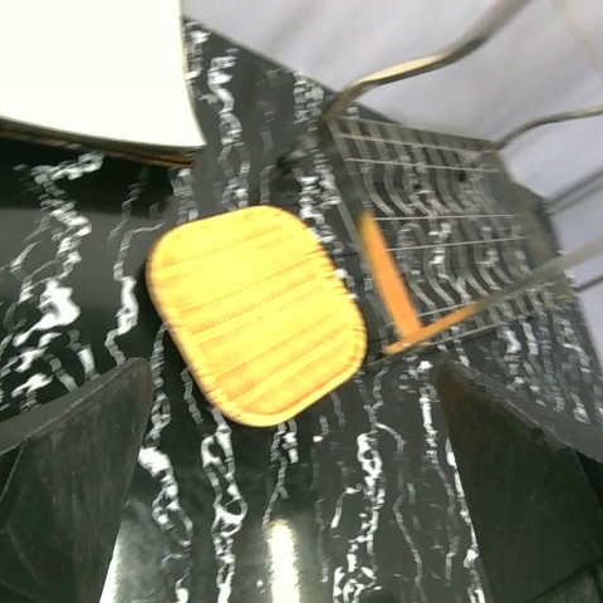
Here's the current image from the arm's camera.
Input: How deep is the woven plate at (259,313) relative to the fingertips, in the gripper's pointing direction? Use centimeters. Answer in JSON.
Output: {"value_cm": 21.0}
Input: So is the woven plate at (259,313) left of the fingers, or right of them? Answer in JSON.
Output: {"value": "left"}
